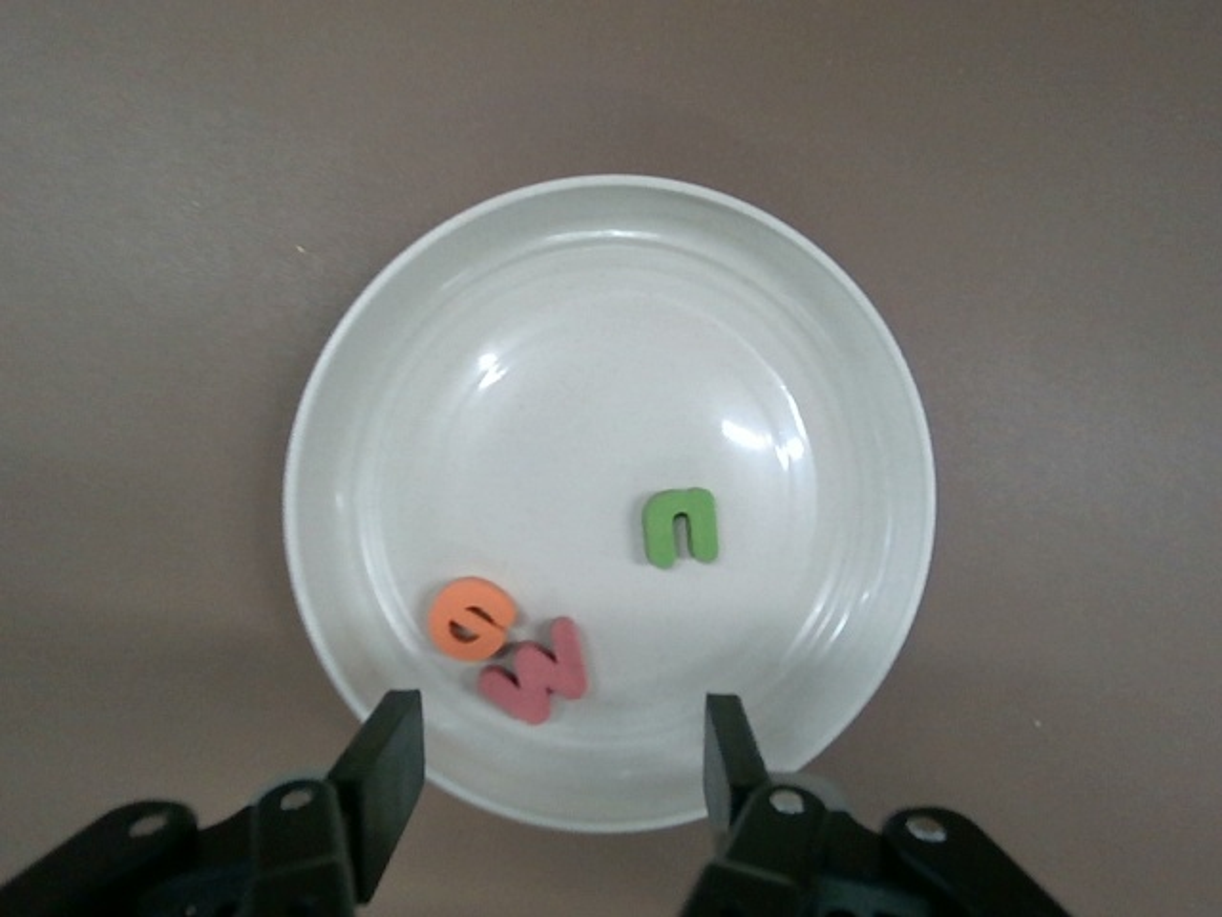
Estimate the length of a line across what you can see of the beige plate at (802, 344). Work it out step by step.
Actual size ≈ 19.7 cm
Edge pixels: (315, 648), (901, 355)
Apparent size = √((901 - 315)² + (648 - 355)²) = 655 px
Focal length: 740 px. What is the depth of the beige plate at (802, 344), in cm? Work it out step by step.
Depth = focal length × actual size / apparent size = 740 × 19.7 / 655 = 22.3 cm
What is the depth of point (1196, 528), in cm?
28.0
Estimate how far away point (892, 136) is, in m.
0.259
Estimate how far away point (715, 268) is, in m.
0.236
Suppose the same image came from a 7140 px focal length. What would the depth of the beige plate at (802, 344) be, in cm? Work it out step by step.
Depth = focal length × actual size / apparent size = 7140 × 19.7 / 655 = 214.7 cm
